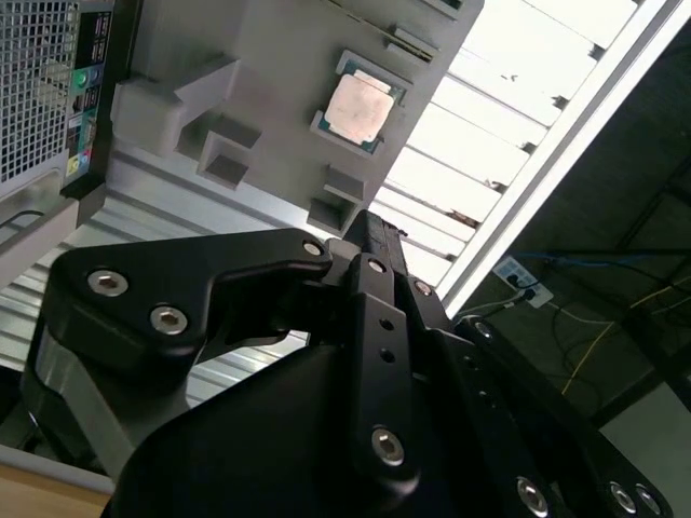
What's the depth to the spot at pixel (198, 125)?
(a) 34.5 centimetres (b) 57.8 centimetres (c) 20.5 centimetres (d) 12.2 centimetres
a
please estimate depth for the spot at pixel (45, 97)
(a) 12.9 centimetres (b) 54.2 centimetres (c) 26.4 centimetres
c
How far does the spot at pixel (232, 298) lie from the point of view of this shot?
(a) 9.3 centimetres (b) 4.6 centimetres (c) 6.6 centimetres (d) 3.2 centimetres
a
